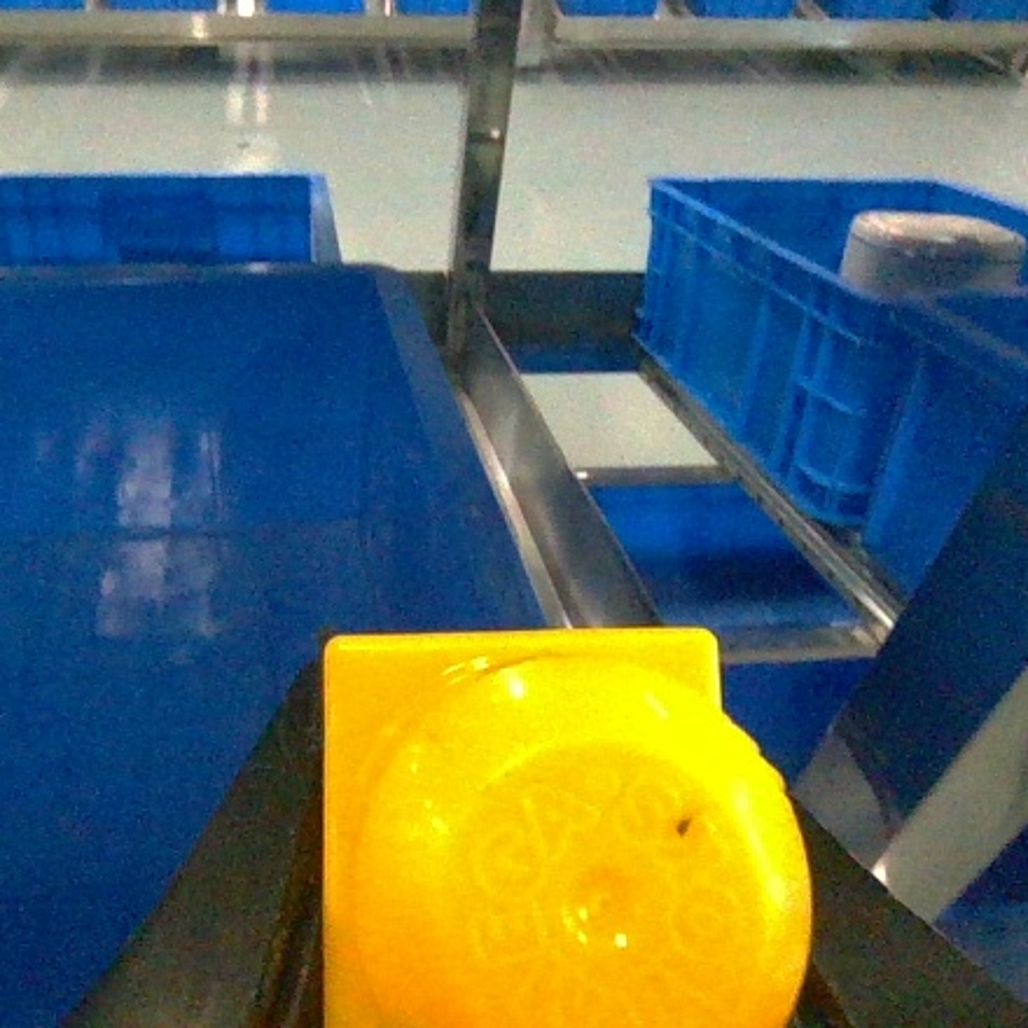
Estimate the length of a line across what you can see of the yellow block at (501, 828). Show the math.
Physical span ≈ 3.3 cm
Endpoints: (325, 828), (800, 828)
Span in the image = 800 − 325 = 475 px
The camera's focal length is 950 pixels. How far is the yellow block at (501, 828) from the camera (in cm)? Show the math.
Depth = focal length × physical span ÷ span in the image = 950 × 3.3 ÷ 475 = 6.6 cm
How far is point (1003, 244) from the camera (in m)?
0.803
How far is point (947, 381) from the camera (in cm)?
53.1
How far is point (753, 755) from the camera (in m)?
0.063
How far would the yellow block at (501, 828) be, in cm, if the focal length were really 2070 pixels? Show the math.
Depth = focal length × physical span ÷ span in the image = 2070 × 3.3 ÷ 475 = 14.4 cm
